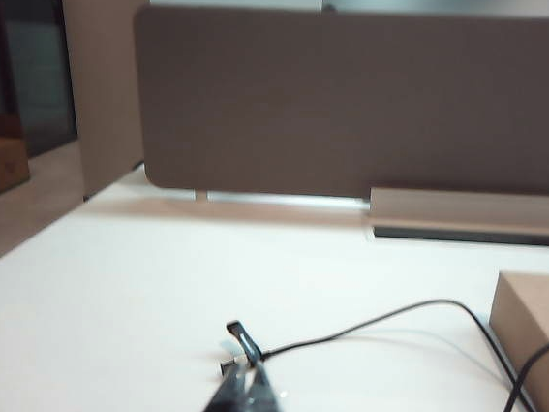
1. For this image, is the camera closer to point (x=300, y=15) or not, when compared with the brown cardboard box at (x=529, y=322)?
No
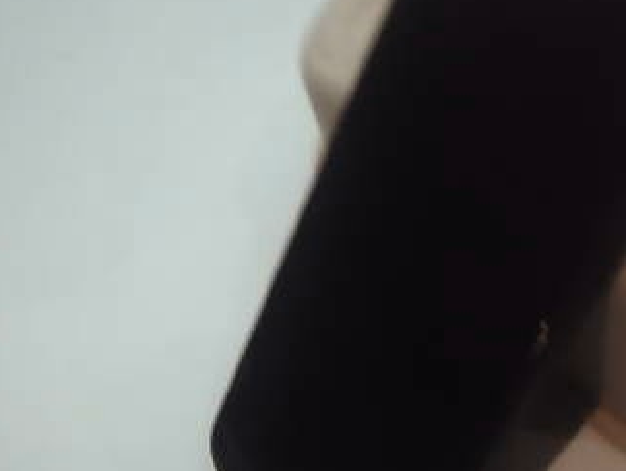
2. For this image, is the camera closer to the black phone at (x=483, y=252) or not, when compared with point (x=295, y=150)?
Yes
